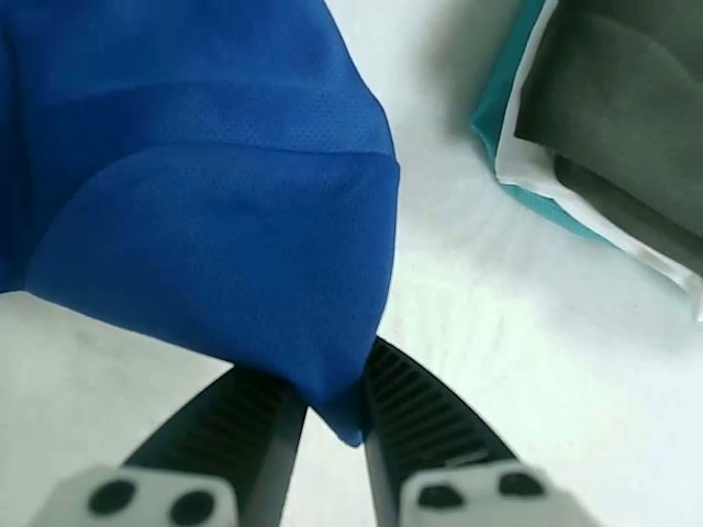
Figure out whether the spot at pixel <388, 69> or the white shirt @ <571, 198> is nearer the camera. the white shirt @ <571, 198>
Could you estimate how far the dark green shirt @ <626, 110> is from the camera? 13.4 cm
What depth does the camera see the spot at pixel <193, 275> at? 11.4 cm
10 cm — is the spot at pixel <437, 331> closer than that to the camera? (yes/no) no
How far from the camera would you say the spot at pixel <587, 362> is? 20.9 cm
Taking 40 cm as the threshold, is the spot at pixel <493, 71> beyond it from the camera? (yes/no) no
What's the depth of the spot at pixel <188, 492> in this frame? 7.2 cm
